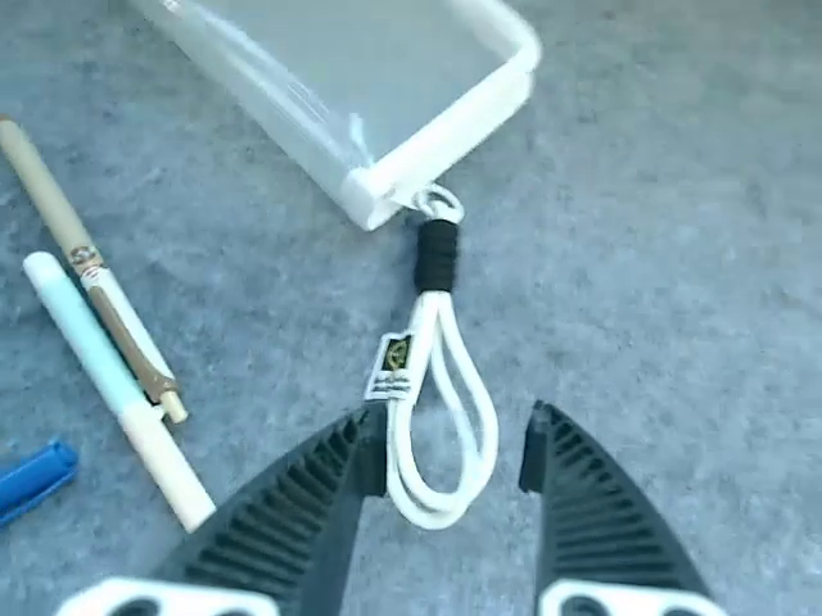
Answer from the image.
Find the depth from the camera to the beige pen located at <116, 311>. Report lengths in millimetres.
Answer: Around 210 mm
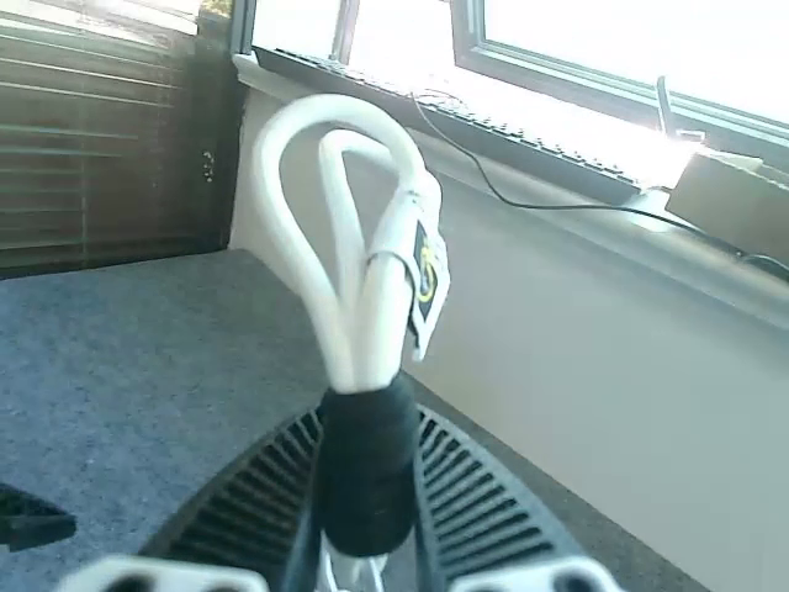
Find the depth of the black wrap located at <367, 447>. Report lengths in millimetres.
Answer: Around 98 mm
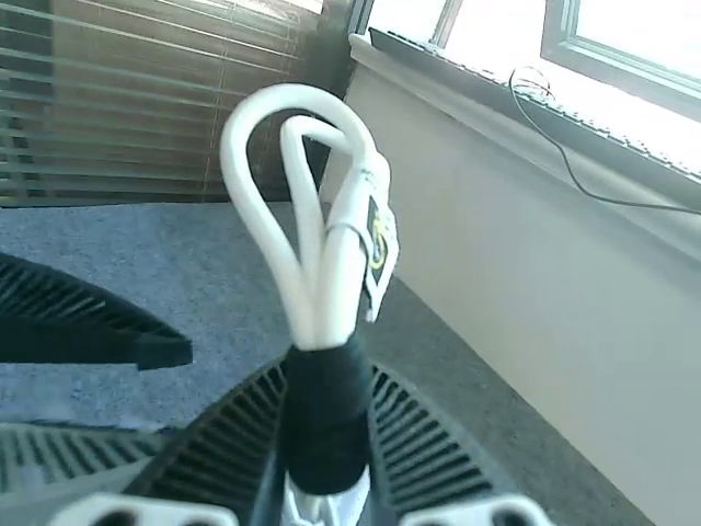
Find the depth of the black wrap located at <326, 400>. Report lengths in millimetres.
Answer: Around 97 mm
